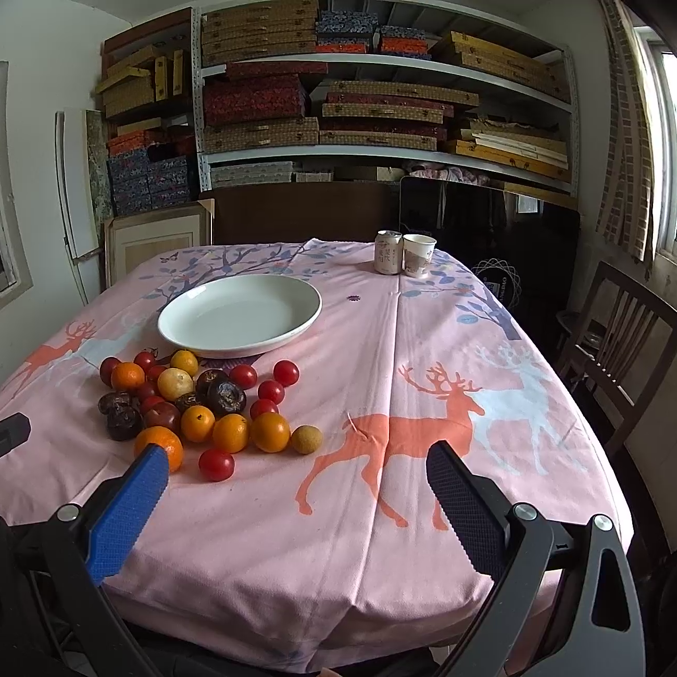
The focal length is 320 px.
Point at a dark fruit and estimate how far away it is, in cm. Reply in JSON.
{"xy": [226, 398], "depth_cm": 33.3}
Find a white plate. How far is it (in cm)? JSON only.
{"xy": [240, 316], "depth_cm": 52.3}
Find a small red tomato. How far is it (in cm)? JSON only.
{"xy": [214, 461], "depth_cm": 26.1}
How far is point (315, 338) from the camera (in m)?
0.468
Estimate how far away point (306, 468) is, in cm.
27.5
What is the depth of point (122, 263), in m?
1.479
